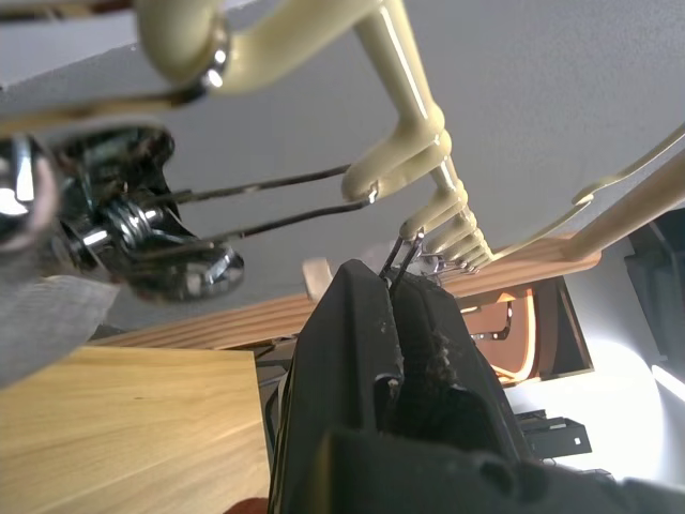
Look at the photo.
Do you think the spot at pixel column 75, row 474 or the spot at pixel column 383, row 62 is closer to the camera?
The spot at pixel column 383, row 62

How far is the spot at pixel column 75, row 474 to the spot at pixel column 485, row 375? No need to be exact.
311 mm

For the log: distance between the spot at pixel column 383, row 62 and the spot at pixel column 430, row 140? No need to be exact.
19 mm

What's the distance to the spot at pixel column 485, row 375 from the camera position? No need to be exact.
68 mm

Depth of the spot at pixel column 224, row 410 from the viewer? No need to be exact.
447 mm

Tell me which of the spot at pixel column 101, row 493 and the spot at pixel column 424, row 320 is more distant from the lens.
The spot at pixel column 101, row 493

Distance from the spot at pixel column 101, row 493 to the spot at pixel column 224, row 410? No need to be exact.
167 mm

